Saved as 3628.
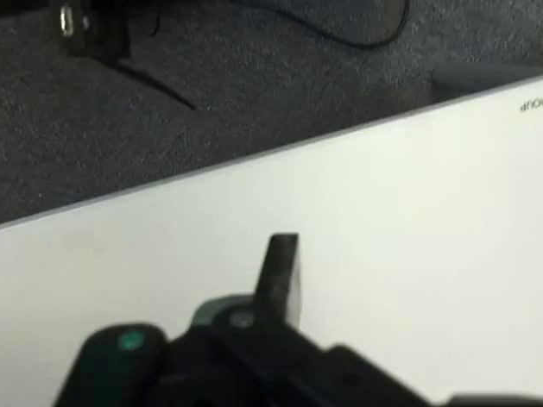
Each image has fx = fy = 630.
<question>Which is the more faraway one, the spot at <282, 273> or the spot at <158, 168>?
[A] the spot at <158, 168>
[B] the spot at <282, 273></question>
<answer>[A]</answer>
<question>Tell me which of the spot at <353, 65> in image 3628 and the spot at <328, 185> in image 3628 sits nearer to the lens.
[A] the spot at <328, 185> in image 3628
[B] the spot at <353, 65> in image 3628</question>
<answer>[A]</answer>
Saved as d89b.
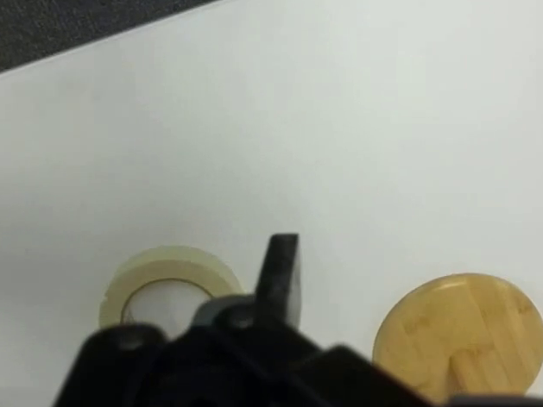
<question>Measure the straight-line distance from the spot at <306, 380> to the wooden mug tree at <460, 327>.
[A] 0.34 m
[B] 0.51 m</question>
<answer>[B]</answer>
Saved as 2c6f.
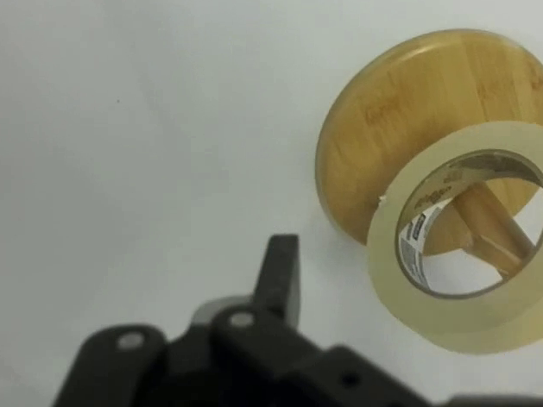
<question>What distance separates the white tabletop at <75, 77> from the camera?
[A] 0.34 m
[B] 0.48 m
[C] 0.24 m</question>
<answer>[A]</answer>
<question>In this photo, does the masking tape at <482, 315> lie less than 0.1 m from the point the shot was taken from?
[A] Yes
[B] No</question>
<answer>[B]</answer>
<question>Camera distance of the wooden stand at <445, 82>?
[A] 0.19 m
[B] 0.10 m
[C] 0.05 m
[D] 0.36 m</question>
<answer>[D]</answer>
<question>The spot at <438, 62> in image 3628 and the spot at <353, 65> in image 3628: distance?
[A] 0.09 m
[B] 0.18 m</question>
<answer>[B]</answer>
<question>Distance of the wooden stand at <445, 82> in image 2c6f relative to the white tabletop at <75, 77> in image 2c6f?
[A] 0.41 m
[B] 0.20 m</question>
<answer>[B]</answer>
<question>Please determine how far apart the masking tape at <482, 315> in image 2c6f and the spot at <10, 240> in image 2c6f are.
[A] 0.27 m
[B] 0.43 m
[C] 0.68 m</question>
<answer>[A]</answer>
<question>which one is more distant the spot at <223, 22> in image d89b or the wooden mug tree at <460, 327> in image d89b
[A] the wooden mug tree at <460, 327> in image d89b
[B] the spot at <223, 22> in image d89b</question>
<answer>[A]</answer>
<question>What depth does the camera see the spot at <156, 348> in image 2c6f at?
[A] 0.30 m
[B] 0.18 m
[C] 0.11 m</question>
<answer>[C]</answer>
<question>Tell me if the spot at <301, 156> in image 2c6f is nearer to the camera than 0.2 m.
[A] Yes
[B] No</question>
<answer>[B]</answer>
